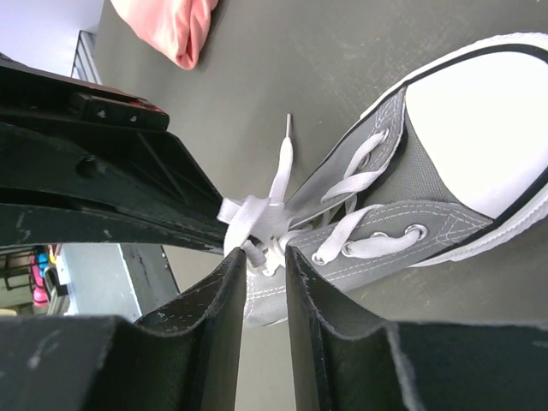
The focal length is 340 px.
Estimate, in the real 3D scene, the distance from the spot at pixel (x=352, y=44) to the spot at pixel (x=432, y=222). A rough figure will do. Reply in plain English.
Answer:
Straight line: 14 cm.
Could you estimate how far the spot at pixel (x=512, y=105) is from the camera? A rough figure will do. Reply in plain English.
Answer:
Roughly 12 cm.
Measure how far the spot at pixel (x=382, y=205) and the spot at pixel (x=167, y=240) are from each other. A rough figure will do. Reply in plain English.
Answer:
Close to 10 cm.
Camera distance of the spot at pixel (x=352, y=44)? A rough figure will do. Reply in plain English.
Answer:
About 22 cm from the camera.
Where along the depth axis is the spot at pixel (x=382, y=205), counting from the camera? A rough figure will do. Reply in plain English.
Answer:
15 cm.
